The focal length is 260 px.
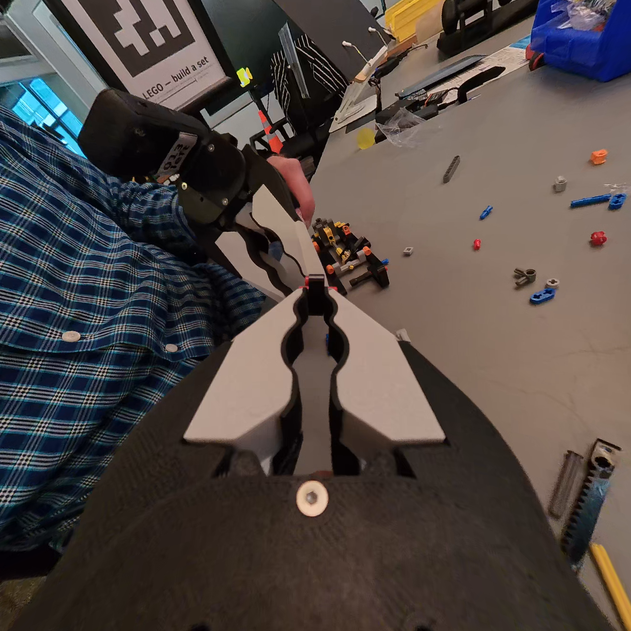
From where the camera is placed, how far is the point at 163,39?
50.9cm

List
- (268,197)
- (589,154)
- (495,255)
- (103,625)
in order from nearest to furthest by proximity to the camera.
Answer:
(103,625), (268,197), (495,255), (589,154)

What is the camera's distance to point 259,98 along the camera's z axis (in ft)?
10.459

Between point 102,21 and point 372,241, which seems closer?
point 372,241

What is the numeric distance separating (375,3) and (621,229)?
16.742 feet

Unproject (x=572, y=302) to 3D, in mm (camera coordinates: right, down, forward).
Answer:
(177, -9, 183)

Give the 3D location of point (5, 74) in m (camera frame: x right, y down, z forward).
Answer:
(-4.147, -3.219, 3.540)

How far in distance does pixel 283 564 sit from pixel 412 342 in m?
0.196

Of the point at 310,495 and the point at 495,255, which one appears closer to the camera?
the point at 310,495

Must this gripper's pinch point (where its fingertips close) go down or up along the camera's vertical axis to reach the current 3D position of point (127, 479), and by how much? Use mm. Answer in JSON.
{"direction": "down", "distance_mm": 49}

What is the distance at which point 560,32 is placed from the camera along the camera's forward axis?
0.372m

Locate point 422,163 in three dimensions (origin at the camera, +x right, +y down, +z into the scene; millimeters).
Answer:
(169, -240, 419)

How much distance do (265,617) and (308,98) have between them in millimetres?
2022

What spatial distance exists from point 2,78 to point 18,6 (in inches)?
34.90

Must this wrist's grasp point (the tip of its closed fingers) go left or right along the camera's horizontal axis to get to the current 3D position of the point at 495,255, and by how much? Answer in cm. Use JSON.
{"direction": "right", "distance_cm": 16.1}

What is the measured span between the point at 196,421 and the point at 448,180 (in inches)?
15.94

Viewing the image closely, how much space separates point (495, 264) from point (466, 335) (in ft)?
0.261

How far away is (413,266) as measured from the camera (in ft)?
0.904

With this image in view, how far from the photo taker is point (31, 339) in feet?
0.631

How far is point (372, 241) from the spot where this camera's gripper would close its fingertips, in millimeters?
218

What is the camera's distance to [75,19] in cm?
44.1

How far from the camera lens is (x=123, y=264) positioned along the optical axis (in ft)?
0.868

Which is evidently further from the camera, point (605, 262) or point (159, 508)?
point (605, 262)

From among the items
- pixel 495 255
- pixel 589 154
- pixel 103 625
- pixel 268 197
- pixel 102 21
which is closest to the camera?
pixel 103 625

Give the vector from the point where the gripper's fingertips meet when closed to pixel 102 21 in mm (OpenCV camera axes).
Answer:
(-369, -495, 306)

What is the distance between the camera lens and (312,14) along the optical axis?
717 mm

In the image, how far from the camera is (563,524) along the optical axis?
0.396ft
